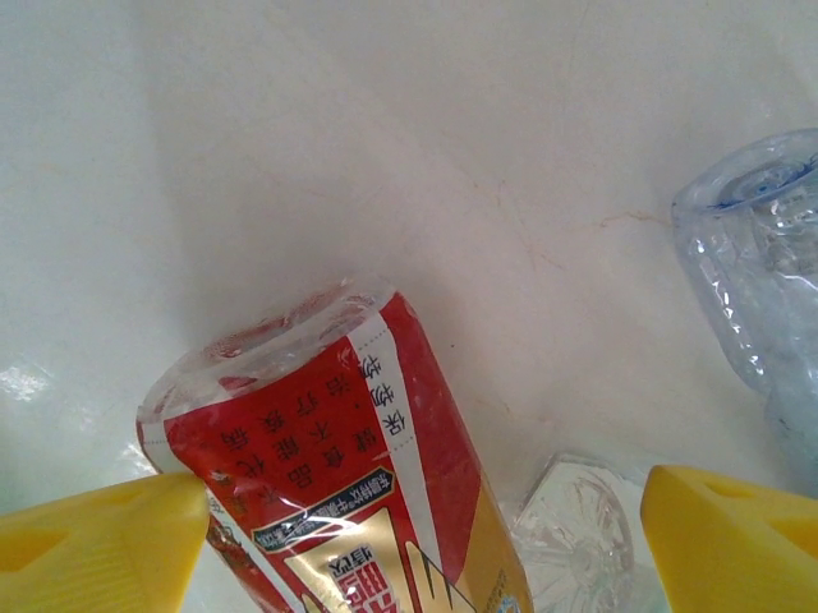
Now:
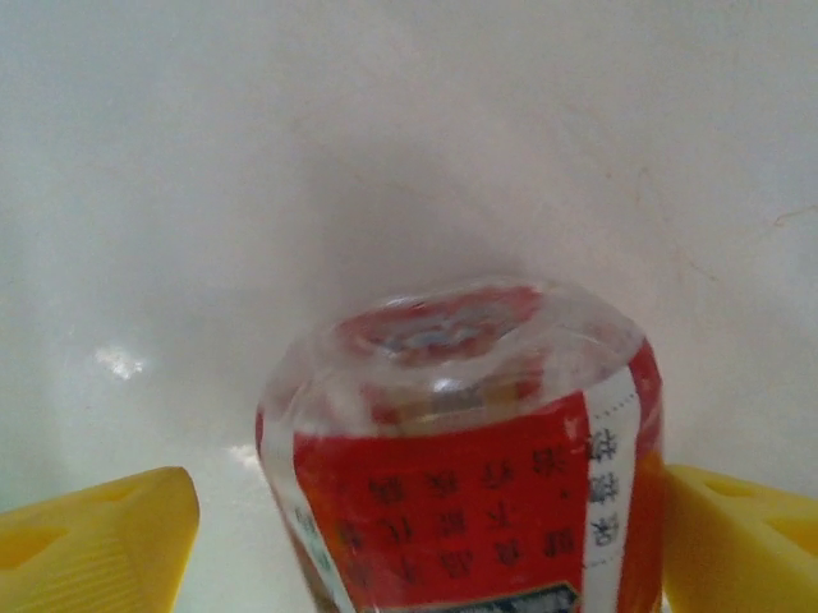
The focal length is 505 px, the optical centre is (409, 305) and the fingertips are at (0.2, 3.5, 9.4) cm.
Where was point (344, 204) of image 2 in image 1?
[265, 207]
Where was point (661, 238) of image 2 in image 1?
[518, 235]
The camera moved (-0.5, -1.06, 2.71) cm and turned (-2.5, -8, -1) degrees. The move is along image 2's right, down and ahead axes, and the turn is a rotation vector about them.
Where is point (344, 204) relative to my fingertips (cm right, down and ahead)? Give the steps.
In image 1: (265, 207)
Lens distortion: small
Corrected for the turn = (265, 207) rotated by (2.5, 8, 1) degrees = (340, 185)
Parallax in y = 185 - 204 = -19 px
Pixels from centre = 185 - 305 = -120 px
Depth = (focal length * move down - pixels from centre * move ahead) / parallax = (505 * (-1.06) - (-120) * 2.71) / (-19) = (-535.3 - (-325.2)) / (-19) = -210.1 / (-19) = 11.1 cm
Right of the camera = (x - centre x) * depth / focal length = (344 - 409) * 11.1 / 505 = -1.4 cm
Down from the camera = (y - centre y) * depth / focal length = (204 - 305) * 11.1 / 505 = -2.2 cm
From the fingertips = (right, down, depth) - fingertips = (-1.4, -2.2, 11.1) - (0.2, 3.5, 9.4) = (-1.6, -5.7, 1.7) cm
Would the fingertips close on that exact spot? no
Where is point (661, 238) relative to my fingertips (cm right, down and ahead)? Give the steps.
In image 1: (518, 235)
Lens distortion: small
Corrected for the turn = (518, 235) rotated by (2.5, 8, 1) degrees = (597, 212)
Parallax in x = 597 - 661 = -64 px
Pixels from centre = 597 - 409 = 188 px
Depth = (focal length * move right - pixels from centre * move ahead) / parallax = (505 * (-0.5) - 188 * 2.71) / (-64) = (-252.5 - 509.48) / (-64) = -761.98 / (-64) = 11.9 cm
Right of the camera = (x - centre x) * depth / focal length = (661 - 409) * 11.9 / 505 = 5.9 cm
Down from the camera = (y - centre y) * depth / focal length = (238 - 305) * 11.9 / 505 = -1.6 cm
From the fingertips = (right, down, depth) - fingertips = (5.9, -1.6, 11.9) - (0.2, 3.5, 9.4) = (5.7, -5.1, 2.5) cm
Would the fingertips close on that exact spot? no
